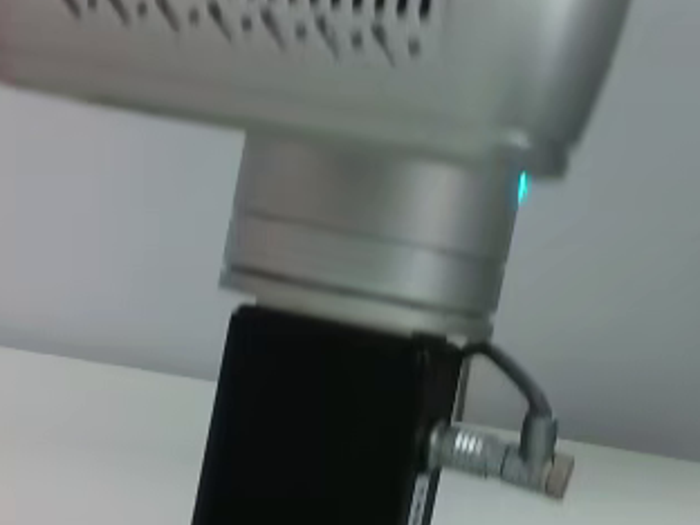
(1) Quick one: pixel [326, 169] nearer the lens than pixel [514, 335]?
Solution: yes
(2) Tell me which of pixel [510, 353] and pixel [389, 499] sits nearer to the lens.
Solution: pixel [389, 499]
(3) Is pixel [245, 458] out past 6 inches from the camera?
Solution: yes
(4) What's the camera depth reading for pixel [281, 310] (inches)? No need to be exact. Say it as you would aloud.
Solution: nine inches
